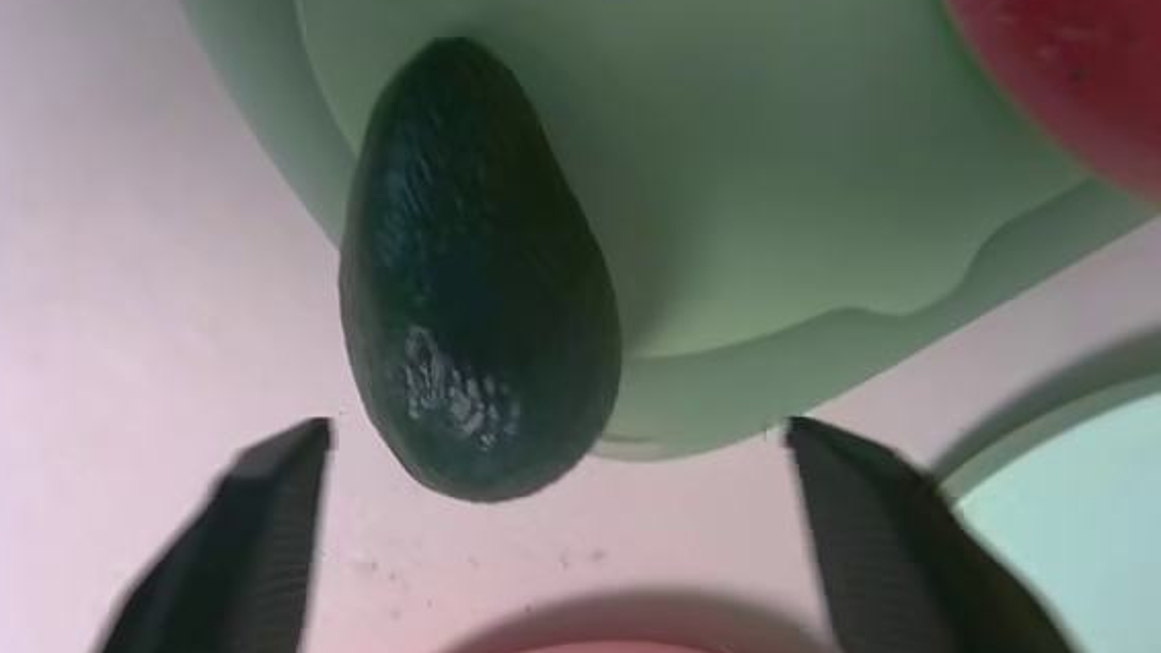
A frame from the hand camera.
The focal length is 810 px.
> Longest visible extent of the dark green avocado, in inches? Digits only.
3.5
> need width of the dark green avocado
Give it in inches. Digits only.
2.1
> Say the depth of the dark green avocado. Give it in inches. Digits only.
5.9
